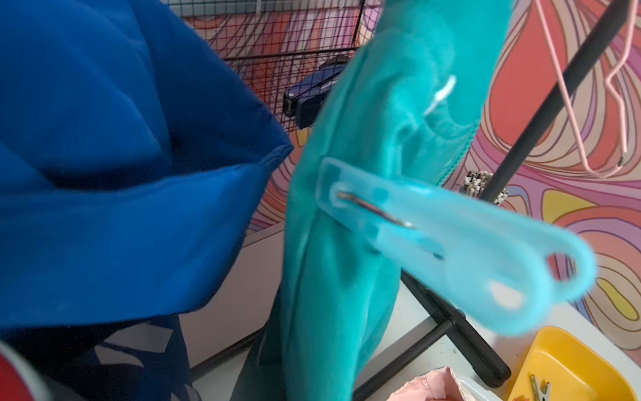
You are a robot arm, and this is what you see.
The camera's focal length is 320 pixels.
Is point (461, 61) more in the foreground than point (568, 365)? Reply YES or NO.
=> YES
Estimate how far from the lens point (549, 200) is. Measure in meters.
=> approx. 0.753 meters
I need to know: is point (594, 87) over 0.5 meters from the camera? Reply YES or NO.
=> YES
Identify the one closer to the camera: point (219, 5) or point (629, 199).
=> point (219, 5)
